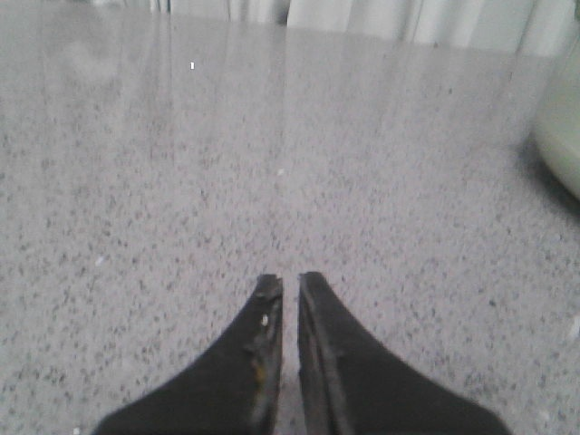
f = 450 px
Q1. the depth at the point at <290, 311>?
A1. 18.2 centimeters.

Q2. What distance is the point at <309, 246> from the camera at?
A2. It's roughly 21.8 centimeters from the lens.

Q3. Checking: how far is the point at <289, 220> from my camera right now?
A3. That's 23.4 centimeters.

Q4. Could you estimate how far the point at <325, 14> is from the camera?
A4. I'd say 60.4 centimeters.

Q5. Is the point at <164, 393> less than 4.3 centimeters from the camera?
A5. no

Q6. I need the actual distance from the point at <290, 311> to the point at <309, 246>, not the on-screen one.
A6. Close to 4.3 centimeters.

